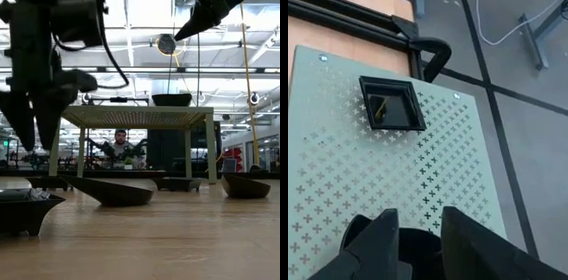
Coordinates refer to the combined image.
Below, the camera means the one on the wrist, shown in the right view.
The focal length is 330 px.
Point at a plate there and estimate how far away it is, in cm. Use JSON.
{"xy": [390, 105], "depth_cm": 34.5}
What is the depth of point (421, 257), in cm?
26.3
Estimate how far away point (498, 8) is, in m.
2.94
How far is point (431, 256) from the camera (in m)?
0.26
